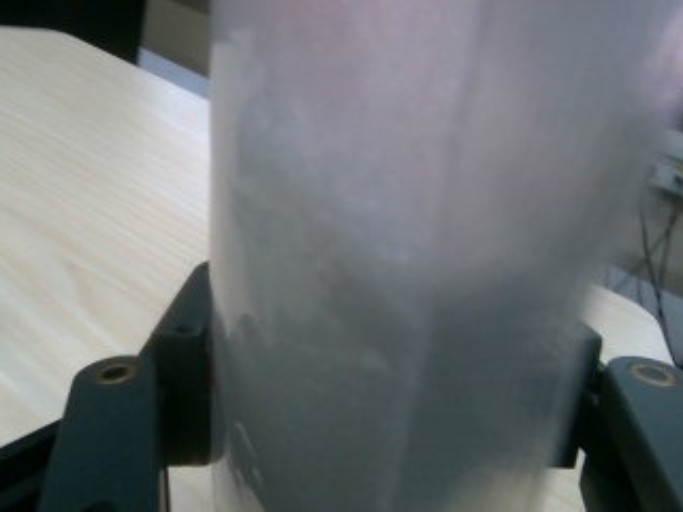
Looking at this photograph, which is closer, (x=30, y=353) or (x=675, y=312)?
(x=30, y=353)

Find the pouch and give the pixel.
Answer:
(413,246)

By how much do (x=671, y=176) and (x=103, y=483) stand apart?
1482 millimetres

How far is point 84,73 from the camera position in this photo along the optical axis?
0.498 meters

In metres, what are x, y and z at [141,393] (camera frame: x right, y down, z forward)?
(-0.028, 0.019, 0.063)

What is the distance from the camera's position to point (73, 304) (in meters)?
0.223

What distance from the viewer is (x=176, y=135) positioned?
17.40 inches

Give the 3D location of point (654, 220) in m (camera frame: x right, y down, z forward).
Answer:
(0.831, -0.094, 1.293)

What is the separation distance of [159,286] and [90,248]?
5.0 cm

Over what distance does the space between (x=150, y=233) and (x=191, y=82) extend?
188.3 centimetres

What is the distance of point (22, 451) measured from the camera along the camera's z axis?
0.061 meters

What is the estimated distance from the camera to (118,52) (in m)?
1.249

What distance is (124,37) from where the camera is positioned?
1.246m

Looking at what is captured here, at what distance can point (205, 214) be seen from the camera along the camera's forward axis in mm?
337

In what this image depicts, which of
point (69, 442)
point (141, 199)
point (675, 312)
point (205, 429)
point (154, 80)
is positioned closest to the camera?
point (69, 442)

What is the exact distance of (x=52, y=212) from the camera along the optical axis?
27.7 cm

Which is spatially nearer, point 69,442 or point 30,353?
point 69,442

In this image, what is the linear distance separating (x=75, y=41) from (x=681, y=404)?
721 mm
